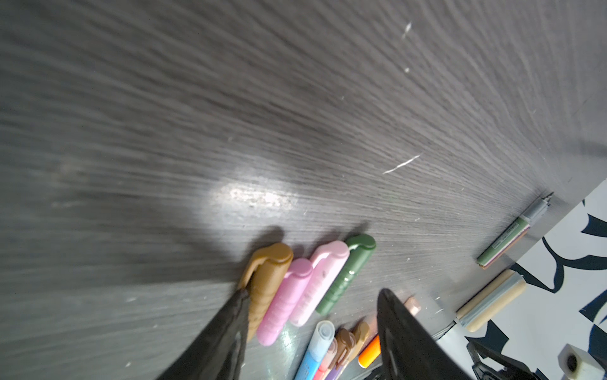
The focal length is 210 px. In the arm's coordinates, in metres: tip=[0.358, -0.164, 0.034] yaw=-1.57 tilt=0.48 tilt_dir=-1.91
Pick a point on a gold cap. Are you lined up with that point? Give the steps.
Gold cap: pixel (266, 280)
Spot straight below the gripper: (298, 279)
Gap right in the image ≈ -0.014 m
Gap up in the image ≈ 0.010 m
Image right, in the arm's axes = (cos(yaw), sin(yaw)) = (cos(-1.57), sin(-1.57)) = (0.001, -1.000)
Image up, in the arm's axes = (-sin(yaw), cos(yaw)) = (1.000, 0.001)
Move = gap right × image right + gap up × image up = -0.014 × (0.001, -1.000) + 0.010 × (1.000, 0.001) = (0.010, 0.014) m
New position = tip + move = (0.358, -0.164) + (0.010, 0.014) = (0.368, -0.150) m
Distance to move = √(0.010² + 0.014²) = 0.017 m
Lined up (within 0.02 m)? 0.017 < 0.02, so yes
